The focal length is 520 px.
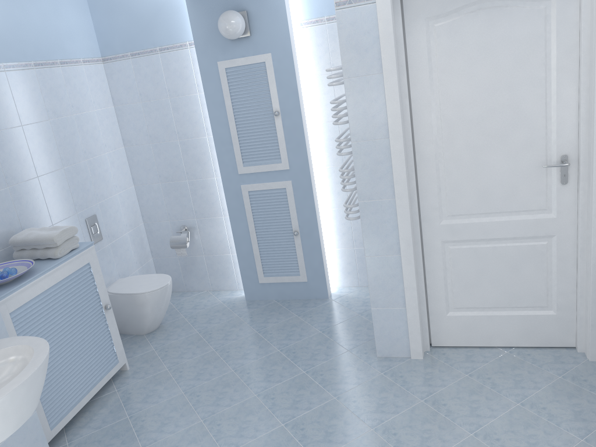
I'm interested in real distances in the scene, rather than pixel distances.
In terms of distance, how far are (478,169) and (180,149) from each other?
2379 millimetres

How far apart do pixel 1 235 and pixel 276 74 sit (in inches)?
79.1

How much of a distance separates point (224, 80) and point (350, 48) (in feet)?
4.28

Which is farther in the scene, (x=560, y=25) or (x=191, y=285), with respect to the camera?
(x=191, y=285)

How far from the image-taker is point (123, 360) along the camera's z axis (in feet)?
11.3

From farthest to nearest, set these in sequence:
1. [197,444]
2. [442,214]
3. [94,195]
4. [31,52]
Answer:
[94,195] → [31,52] → [442,214] → [197,444]

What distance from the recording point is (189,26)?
12.5 feet

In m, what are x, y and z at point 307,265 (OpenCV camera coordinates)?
(0.07, 0.33, 3.99)

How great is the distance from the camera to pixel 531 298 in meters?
2.93

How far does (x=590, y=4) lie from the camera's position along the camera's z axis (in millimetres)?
2360

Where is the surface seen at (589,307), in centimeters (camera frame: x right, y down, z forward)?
(155, 45, 274)

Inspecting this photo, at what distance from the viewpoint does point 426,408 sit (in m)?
2.66

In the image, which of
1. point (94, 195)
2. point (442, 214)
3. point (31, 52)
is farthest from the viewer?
point (94, 195)

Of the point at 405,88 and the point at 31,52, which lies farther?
the point at 31,52

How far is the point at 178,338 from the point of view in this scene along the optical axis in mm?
3791

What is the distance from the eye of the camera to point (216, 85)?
12.1ft

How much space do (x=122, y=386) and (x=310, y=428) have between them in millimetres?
1342

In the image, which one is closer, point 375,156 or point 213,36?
point 375,156

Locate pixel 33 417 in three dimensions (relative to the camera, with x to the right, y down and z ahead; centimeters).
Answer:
(-131, 96, 257)

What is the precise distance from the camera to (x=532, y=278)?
2.89 meters

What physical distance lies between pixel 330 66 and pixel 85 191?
200 cm

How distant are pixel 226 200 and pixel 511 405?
7.88 ft

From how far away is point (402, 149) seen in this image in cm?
270
